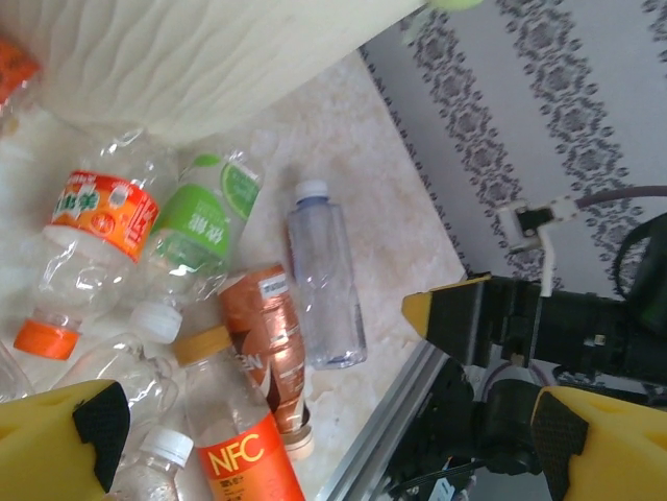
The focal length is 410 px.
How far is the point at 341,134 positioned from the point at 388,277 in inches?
7.51

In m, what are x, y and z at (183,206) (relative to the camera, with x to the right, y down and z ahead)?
(-0.101, -0.034, 0.290)

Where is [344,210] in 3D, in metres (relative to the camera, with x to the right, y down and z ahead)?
(0.021, -0.052, 0.487)

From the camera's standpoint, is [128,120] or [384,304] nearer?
[128,120]

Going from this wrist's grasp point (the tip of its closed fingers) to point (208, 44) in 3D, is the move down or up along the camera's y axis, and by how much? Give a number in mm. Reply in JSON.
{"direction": "up", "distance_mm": 144}

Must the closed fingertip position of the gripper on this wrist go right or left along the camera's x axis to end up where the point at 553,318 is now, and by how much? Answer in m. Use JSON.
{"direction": "right", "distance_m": 0.161}

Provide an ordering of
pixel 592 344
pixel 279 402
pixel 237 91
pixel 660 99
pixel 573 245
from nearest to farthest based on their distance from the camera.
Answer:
1. pixel 237 91
2. pixel 592 344
3. pixel 279 402
4. pixel 660 99
5. pixel 573 245

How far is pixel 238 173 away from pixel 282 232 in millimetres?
106

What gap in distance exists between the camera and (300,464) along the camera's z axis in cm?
36.7

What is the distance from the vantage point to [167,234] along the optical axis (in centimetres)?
28.1

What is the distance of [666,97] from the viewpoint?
0.487m

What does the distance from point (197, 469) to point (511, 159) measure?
1.893 feet

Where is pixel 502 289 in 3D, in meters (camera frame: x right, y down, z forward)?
(0.122, 0.025, 0.282)

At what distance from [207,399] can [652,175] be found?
1.966ft

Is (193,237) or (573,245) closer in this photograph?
(193,237)

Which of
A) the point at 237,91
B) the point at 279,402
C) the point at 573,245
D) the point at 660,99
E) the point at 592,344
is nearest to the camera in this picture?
the point at 237,91

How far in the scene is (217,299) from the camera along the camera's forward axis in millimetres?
347

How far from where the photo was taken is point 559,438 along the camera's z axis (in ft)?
0.278

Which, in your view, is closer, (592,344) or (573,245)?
(592,344)

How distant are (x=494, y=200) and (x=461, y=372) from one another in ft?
0.914

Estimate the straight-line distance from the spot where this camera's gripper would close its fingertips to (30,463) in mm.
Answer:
56

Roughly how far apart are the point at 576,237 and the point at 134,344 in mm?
620

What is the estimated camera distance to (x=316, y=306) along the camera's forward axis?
394 millimetres

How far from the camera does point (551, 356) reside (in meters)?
0.297

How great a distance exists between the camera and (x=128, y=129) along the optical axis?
27.9 centimetres

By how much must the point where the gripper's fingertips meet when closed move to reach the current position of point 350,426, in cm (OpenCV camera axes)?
(2.4, 14.2, 32.5)

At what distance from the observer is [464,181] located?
0.675 m
